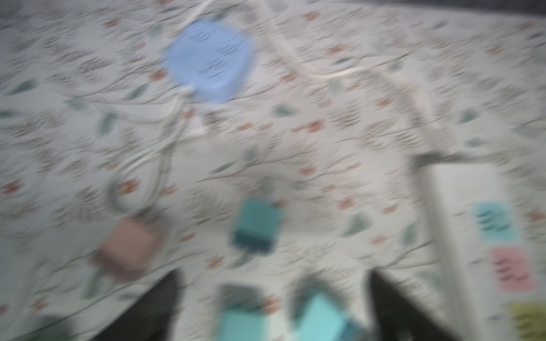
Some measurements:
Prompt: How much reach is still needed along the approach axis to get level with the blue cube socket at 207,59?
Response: Approximately 21.7cm.

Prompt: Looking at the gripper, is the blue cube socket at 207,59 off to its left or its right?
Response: left

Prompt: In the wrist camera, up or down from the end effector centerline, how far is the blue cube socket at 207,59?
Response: Jog 9.7cm up.

